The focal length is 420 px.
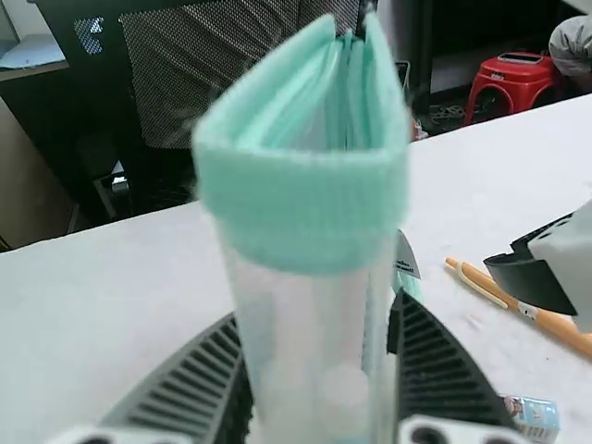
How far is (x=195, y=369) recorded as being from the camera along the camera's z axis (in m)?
0.12
